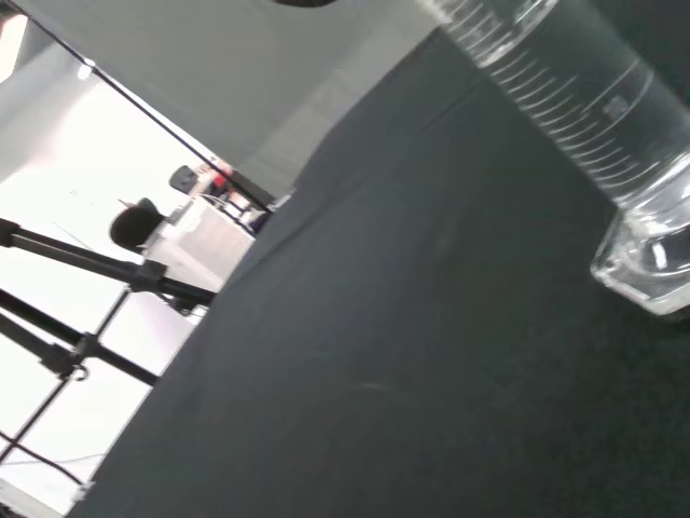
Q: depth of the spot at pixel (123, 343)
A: about 2.25 m
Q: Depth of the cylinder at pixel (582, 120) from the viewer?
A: about 0.15 m
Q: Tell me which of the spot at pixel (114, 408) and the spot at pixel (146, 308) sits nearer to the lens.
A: the spot at pixel (114, 408)
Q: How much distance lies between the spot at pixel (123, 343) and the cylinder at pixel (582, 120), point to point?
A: about 2.27 m
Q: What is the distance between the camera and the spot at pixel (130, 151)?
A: about 6.55 m
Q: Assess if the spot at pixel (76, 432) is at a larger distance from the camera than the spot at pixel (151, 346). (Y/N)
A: N
